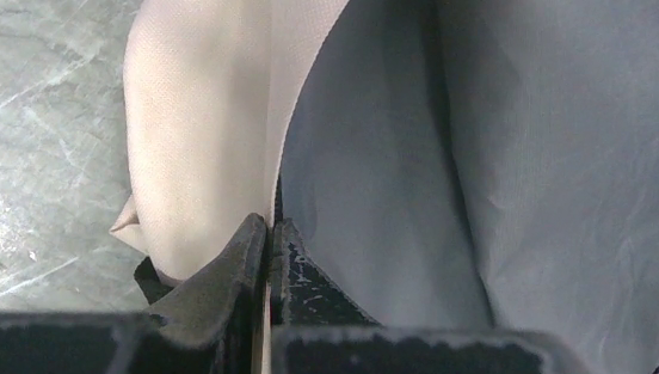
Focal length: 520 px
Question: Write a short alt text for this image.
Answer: Gripper pinching the edge of beige and dark grey fabric

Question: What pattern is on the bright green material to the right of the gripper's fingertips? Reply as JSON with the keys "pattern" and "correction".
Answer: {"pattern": null, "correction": "The material on the right is dark grey, not bright green, and it looks plain."}

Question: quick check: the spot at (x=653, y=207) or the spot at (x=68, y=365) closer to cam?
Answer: The spot at (x=68, y=365)

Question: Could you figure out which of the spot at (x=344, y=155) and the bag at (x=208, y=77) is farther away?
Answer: The spot at (x=344, y=155)

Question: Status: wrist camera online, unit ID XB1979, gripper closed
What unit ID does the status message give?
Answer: XB1979

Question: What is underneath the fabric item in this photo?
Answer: A grey, marbled surface

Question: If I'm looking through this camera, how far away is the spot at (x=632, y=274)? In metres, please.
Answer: 0.252 m

